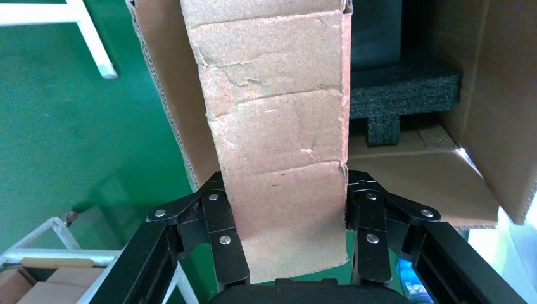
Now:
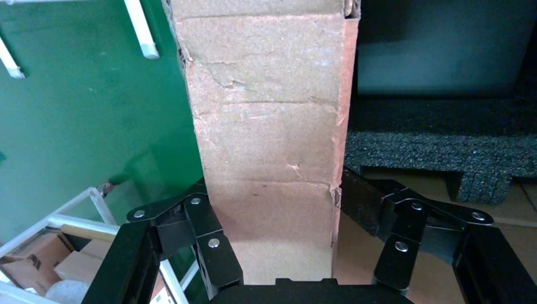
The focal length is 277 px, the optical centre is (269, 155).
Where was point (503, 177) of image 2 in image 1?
[394, 117]
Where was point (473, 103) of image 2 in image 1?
[373, 71]
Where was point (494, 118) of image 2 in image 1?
[384, 76]
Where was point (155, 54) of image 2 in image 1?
[113, 74]
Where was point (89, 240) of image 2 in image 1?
[55, 269]
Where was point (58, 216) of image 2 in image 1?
[18, 251]
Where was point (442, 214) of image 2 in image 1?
on the gripper
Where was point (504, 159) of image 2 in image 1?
[391, 103]
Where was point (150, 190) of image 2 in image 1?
[118, 214]
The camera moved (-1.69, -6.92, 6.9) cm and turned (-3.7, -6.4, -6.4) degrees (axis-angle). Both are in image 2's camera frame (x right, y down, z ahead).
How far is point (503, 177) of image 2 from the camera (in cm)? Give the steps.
Match in image 1: (394, 117)
Lens distortion: small
Without the rotation = (394, 117) rotated by (3.7, 6.4, 6.4) degrees = (440, 113)
Shift in y = 113 - 177 = -64 px
Pixels from centre = 113 - 155 = -42 px
Depth = (focal length · move down - pixels from centre · move ahead) / shift = (277 · (-6.92) - (-42) · 6.9) / (-64) = (-1916.84 - (-289.8)) / (-64) = -1627.04 / (-64) = 25.4 cm
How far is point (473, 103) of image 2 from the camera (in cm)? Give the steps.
Match in image 1: (373, 71)
Lens distortion: small
Without the rotation = (373, 71) rotated by (3.7, 6.4, 6.4) degrees = (423, 61)
Shift in x = 423 - 473 = -50 px
Pixels from centre = 423 - 269 = 154 px
Depth = (focal length · move right - pixels from centre · move ahead) / shift = (277 · (-1.69) - 154 · 6.9) / (-50) = (-468.13 - 1062.6) / (-50) = -1530.73 / (-50) = 30.6 cm
